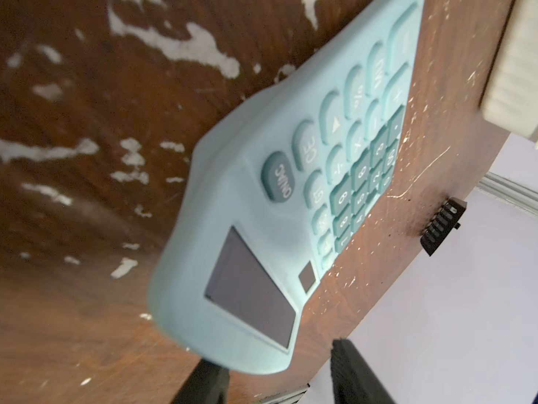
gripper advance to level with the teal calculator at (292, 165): 1.5cm.
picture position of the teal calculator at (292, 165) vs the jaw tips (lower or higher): Higher.
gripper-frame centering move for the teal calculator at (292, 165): 0.5cm right, 6.5cm up.
